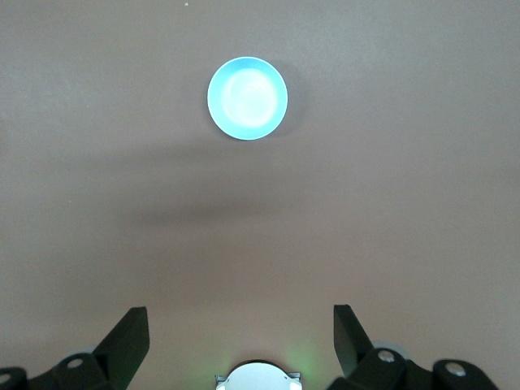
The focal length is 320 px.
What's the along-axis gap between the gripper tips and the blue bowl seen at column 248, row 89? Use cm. 35.8 cm
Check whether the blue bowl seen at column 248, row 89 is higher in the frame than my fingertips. yes
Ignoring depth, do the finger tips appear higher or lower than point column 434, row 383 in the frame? higher
